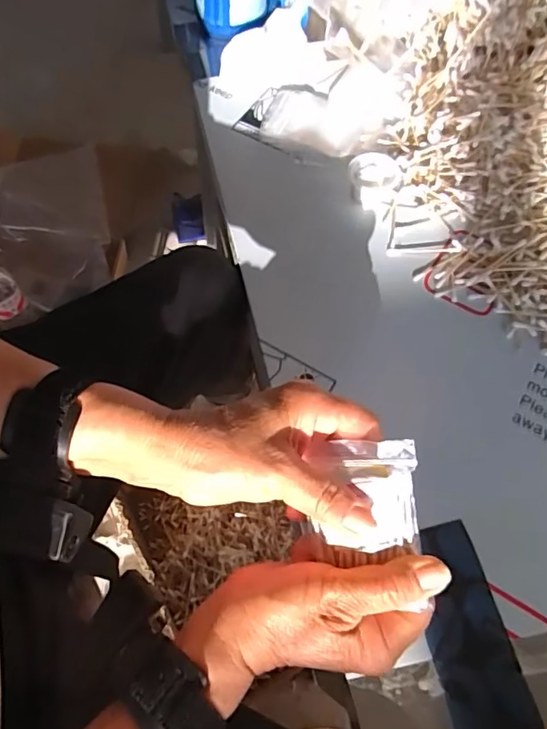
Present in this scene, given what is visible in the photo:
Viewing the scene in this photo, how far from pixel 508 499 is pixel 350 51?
548mm

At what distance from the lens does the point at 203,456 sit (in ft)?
0.822

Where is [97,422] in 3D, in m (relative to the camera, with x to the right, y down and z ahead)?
(-0.091, 0.030, 0.258)

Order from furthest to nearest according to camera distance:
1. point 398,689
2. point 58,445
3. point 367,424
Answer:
1. point 398,689
2. point 367,424
3. point 58,445

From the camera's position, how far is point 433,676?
1.247ft

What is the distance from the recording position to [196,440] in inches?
10.01

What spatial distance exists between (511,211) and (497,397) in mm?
205

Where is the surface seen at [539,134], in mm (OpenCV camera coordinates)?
(276, -240, 575)

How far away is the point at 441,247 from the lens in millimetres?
551

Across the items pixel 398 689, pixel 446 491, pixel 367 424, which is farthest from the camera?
pixel 446 491

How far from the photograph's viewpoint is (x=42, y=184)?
99.0 cm

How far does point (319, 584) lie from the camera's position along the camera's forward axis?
0.259 meters

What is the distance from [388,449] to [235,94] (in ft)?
1.766

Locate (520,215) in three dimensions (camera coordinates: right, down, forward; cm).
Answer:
(24.8, -15.1, 55.4)

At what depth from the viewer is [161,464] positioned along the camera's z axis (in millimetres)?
258

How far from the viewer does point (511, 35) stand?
596 millimetres

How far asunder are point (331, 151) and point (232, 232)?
6.12 inches

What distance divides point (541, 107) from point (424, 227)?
0.175 meters

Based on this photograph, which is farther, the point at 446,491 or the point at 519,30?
the point at 519,30

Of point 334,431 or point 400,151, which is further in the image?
point 400,151

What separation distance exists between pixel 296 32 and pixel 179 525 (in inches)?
27.88

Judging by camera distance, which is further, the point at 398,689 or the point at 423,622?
the point at 398,689

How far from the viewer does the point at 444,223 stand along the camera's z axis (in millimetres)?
566
